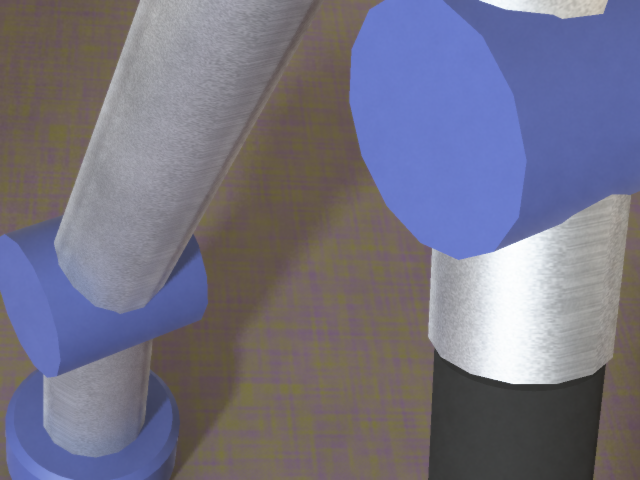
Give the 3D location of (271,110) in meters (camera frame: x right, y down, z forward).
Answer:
(-0.033, -0.089, 0.866)

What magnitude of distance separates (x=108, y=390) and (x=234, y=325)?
161 millimetres

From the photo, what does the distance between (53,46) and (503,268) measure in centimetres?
62.8

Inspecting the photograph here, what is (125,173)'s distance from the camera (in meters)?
0.433

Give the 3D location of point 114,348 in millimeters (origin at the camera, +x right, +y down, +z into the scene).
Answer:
(-88, 47, 541)

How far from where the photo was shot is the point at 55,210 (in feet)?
2.520

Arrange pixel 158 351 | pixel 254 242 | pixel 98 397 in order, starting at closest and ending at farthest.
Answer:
pixel 98 397, pixel 158 351, pixel 254 242

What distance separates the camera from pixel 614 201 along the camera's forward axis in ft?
1.008

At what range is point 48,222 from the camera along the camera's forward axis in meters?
0.538

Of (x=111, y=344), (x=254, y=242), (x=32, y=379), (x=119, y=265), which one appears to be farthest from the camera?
(x=254, y=242)

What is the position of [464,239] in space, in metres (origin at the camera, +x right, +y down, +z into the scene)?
(0.034, 0.000, 0.300)

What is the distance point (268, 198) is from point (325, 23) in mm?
200

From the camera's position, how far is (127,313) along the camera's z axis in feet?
1.741

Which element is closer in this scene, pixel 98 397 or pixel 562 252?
pixel 562 252

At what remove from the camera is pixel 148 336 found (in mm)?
551

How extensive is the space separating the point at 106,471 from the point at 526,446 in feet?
1.055

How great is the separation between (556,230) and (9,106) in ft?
1.939

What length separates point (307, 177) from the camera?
0.825 meters

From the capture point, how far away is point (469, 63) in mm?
278

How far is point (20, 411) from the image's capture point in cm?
62.1

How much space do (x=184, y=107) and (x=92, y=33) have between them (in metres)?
0.529

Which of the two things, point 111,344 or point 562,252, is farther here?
point 111,344
